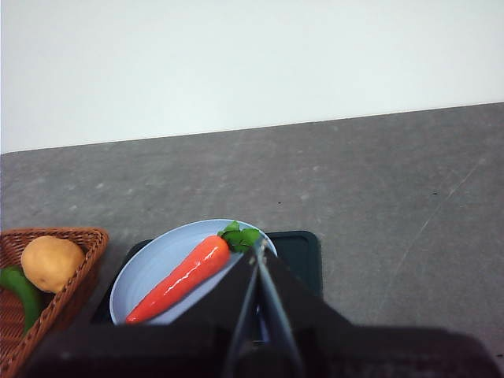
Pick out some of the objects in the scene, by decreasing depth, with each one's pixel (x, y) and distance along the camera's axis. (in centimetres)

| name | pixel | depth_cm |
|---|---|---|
| light blue plate | [153, 262] | 46.5 |
| black tray | [300, 250] | 45.7 |
| green chili pepper | [12, 279] | 44.6 |
| orange carrot | [213, 253] | 42.7 |
| yellow potato | [49, 261] | 42.4 |
| brown wicker basket | [61, 307] | 37.8 |

